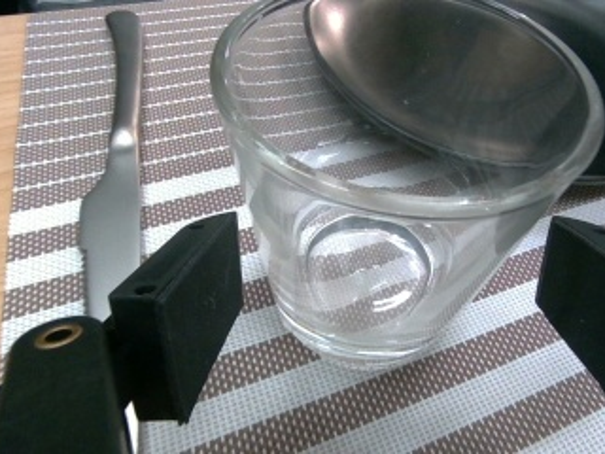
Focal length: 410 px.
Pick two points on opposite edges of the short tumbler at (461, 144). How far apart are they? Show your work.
Physical size ≈ 6.9 cm
Edges: (250, 207), (600, 103)
Size in the image = sqrt((600 - 250)^2 + (207 - 103)^2) = 365 px
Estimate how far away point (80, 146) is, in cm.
17.5
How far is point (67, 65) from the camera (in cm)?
20.6
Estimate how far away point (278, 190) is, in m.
0.066
